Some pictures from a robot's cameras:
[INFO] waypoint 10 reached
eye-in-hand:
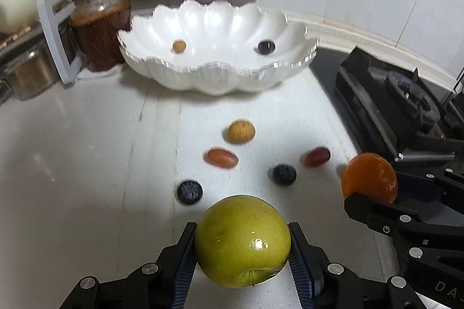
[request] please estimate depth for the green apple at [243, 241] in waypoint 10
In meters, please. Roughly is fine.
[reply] 0.09 meters
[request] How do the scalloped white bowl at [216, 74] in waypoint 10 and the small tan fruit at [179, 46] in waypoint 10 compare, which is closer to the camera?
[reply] the scalloped white bowl
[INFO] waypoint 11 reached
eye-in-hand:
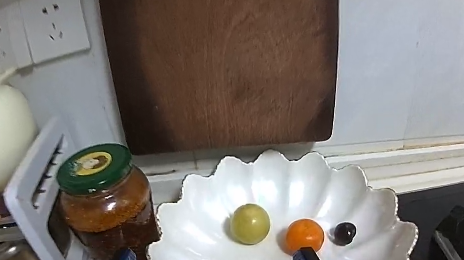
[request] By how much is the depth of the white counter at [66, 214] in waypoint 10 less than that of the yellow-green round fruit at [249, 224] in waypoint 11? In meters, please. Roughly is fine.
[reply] 0.19 meters
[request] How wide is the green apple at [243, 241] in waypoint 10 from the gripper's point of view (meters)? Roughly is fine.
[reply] 0.04 meters
